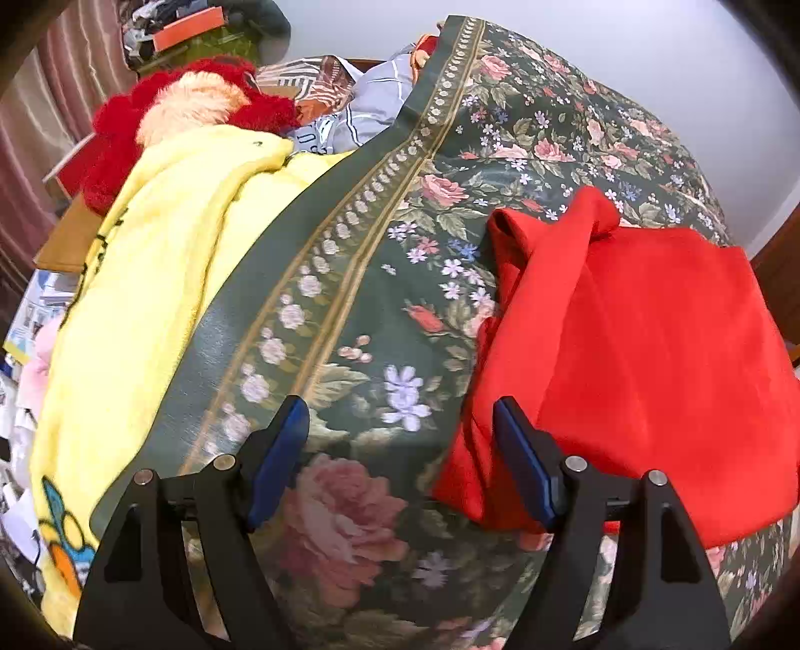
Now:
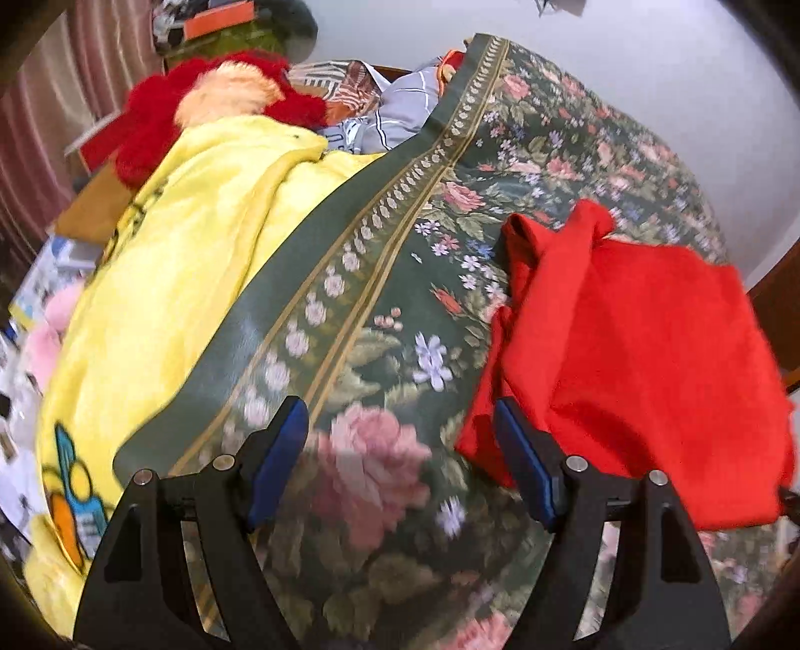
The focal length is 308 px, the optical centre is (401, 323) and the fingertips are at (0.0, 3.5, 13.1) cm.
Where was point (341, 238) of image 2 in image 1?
[298, 257]
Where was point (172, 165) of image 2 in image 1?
[132, 190]
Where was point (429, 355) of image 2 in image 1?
[402, 391]
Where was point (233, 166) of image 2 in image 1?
[185, 187]
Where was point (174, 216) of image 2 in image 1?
[133, 247]
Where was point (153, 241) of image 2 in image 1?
[114, 276]
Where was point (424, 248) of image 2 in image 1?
[398, 256]
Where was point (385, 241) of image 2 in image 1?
[352, 253]
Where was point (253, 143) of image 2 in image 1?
[208, 158]
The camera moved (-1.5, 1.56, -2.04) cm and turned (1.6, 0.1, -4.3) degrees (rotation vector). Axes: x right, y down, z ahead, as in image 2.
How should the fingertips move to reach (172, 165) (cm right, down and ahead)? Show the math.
Match in image 1: (132, 190)
Lens distortion: too large to triangulate
Estimated depth ≈ 18.4 cm
Right of the camera ≈ -19.7 cm
Down from the camera ≈ -13.6 cm
From the fingertips = (right, down, depth) − fingertips = (-19.7, -13.6, 18.4) − (0.0, 3.5, 13.1) = (-19.7, -17.1, 5.3) cm
Between the fingers? no
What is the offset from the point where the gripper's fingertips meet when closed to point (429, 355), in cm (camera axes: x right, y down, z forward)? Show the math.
Match in image 1: (402, 391)
Lens distortion: small
Without the rotation = (402, 391) rotated by (-1.6, -0.1, 4.3) degrees = (396, 400)
Shift in y = 400 − 355 = 45 px
Pixels from centre = 400 − 323 = 77 px
Depth = (focal length × move down − pixels from centre × move ahead) ÷ shift = (308 × 1.56 − 77 × (-2.04)) ÷ 45 = (480.48 − (-157.08)) ÷ 45 = 637.56 ÷ 45 = 14.2 cm
Right of the camera = (x − centre x) × depth ÷ focal length = (429 − 401) × 14.2 ÷ 308 = 1.3 cm
Down from the camera = (y − centre y) × depth ÷ focal length = (355 − 323) × 14.2 ÷ 308 = 1.5 cm
From the fingertips = (right, down, depth) − fingertips = (1.3, 1.5, 14.2) − (0.0, 3.5, 13.1) = (1.3, -2.0, 1.1) cm
Between the fingers? no
